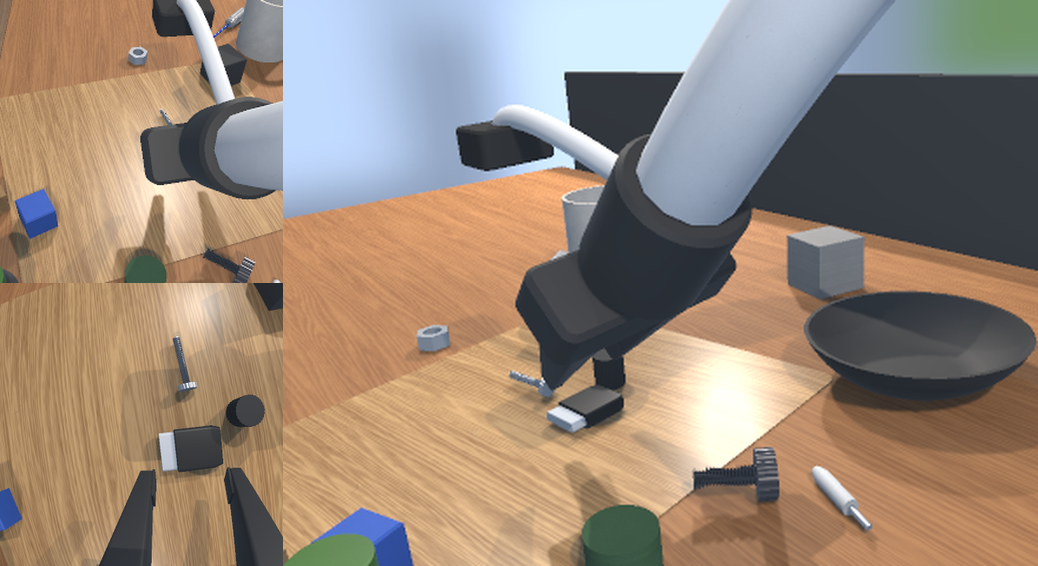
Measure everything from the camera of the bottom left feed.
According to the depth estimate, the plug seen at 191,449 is 164 mm from the camera.
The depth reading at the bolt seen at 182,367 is 168 mm.
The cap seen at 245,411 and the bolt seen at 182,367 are 57 mm apart.
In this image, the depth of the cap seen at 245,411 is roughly 149 mm.
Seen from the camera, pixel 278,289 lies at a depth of 143 mm.
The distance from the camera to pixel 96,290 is 185 mm.
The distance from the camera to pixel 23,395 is 188 mm.
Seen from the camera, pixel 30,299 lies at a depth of 191 mm.
